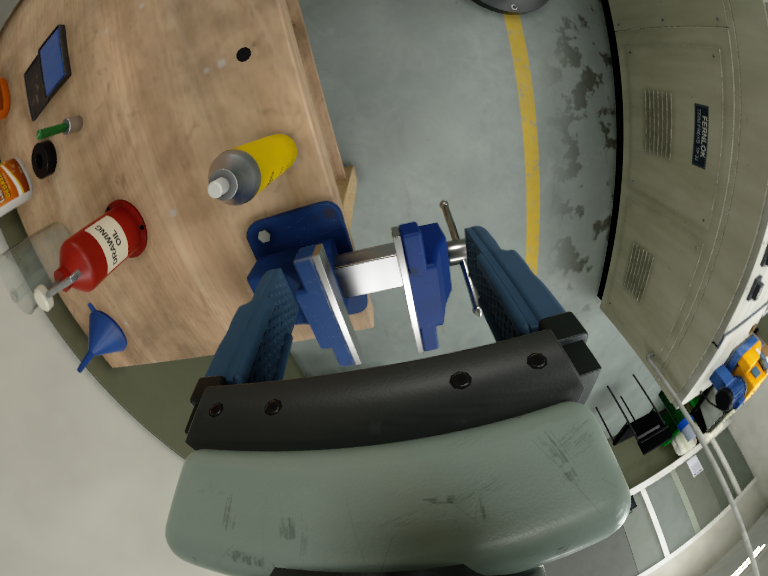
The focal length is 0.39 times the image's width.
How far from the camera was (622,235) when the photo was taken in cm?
119.7

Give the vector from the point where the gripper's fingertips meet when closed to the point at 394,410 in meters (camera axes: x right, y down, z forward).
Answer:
(0.006, 0.034, -0.096)

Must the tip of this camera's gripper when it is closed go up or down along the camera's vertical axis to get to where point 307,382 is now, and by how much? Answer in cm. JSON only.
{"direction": "down", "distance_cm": 3.2}

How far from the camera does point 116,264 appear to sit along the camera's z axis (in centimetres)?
29.8

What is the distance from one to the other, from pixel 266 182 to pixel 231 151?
0.043m

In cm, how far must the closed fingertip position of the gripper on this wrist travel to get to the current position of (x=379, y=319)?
145.5

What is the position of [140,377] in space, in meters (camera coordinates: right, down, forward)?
(-0.683, 0.251, 0.615)

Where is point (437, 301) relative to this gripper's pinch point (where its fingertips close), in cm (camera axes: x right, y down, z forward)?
(5.6, 2.2, 13.2)

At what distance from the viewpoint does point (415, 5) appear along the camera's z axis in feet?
2.529

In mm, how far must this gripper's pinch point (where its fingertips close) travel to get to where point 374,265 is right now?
179

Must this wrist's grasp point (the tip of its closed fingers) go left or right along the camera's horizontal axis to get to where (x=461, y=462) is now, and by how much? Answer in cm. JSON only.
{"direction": "right", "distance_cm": 1.8}

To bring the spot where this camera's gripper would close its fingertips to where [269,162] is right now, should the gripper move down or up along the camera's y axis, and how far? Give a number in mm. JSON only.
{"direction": "up", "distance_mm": 95}

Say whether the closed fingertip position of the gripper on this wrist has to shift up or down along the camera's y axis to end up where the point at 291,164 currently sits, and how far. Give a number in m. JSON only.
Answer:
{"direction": "up", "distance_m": 0.128}

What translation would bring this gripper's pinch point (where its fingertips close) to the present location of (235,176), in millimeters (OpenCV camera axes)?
(-100, -69, 28)

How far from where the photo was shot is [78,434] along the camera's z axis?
1.185ft

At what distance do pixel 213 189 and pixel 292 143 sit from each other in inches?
6.11

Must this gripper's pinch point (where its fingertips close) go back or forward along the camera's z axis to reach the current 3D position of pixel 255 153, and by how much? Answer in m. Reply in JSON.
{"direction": "forward", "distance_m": 0.048}

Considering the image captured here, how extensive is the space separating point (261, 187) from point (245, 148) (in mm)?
35

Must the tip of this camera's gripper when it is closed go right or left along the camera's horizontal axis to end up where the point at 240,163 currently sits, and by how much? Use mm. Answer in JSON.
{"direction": "left", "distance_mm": 99}

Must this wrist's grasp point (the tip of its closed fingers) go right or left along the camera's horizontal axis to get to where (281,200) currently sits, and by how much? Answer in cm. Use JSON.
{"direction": "left", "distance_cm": 12.3}
